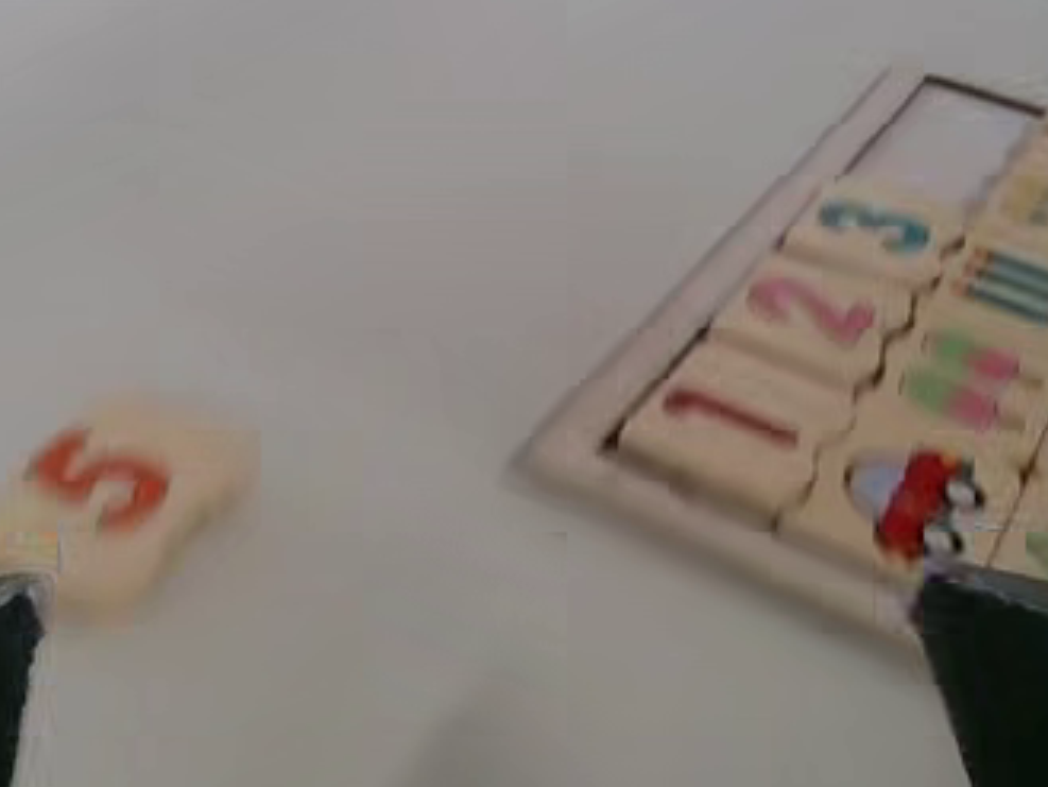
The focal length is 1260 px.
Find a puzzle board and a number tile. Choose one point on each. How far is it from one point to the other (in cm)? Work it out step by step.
Puzzle board: pixel (1017, 336), depth ≈ 22.0 cm
Number tile: pixel (868, 227), depth ≈ 24.5 cm
Difference in the image plane ≈ 2.9 cm
Depth difference = 24.5 − 22.0 = 2.5 cm
Straight-line distance = √(difference in the image plane² + depth difference²) = √(2.9² + 2.5²) = 3.8 cm
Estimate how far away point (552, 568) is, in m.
0.172
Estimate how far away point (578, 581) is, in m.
0.171
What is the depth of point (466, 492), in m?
0.182
